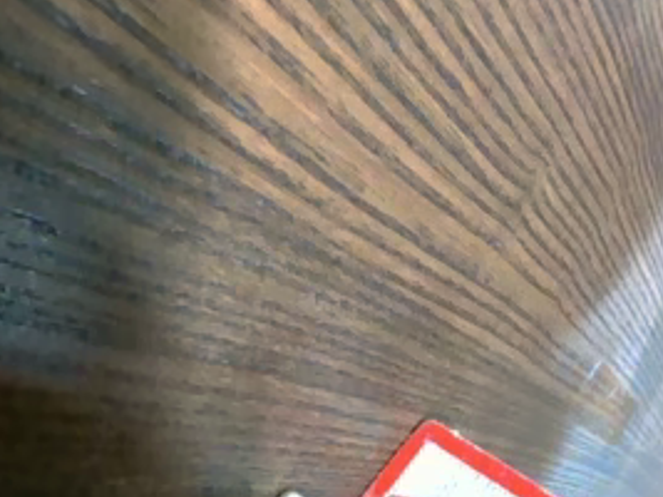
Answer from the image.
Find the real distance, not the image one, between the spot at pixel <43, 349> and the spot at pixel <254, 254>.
1.0 inches
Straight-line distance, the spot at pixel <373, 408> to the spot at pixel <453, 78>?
1.9 inches
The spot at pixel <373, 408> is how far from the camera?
4.7 inches
